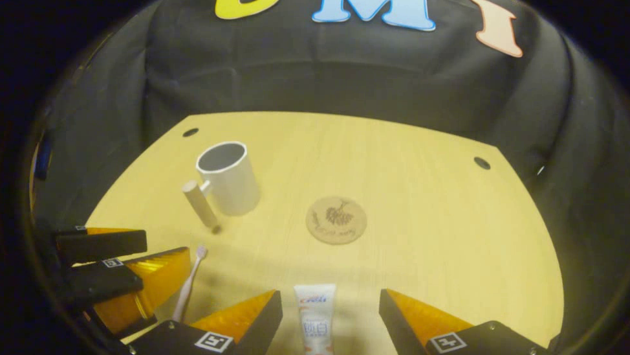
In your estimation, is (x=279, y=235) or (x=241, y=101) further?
(x=241, y=101)

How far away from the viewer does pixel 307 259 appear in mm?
260

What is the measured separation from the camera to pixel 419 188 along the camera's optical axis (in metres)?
0.371

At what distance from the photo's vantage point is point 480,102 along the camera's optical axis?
461 millimetres

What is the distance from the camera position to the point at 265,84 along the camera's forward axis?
2.138ft

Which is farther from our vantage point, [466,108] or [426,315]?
[466,108]

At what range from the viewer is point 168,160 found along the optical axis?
1.602 feet

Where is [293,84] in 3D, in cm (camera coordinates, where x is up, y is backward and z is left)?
(35.6, -63.5, 7.9)

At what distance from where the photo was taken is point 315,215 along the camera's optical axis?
0.323m

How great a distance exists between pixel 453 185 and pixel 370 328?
1.185 feet

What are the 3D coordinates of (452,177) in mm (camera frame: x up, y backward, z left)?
(11, -401, -311)

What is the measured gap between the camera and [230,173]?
0.874ft

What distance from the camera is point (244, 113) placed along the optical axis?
72.2cm

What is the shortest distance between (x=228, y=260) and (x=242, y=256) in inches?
0.97

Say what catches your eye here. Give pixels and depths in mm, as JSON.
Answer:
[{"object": "toothpaste", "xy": [316, 344], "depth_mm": 148}]

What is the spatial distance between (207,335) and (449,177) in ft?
1.637

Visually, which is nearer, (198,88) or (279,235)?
(279,235)

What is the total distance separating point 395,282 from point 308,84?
2.145 ft
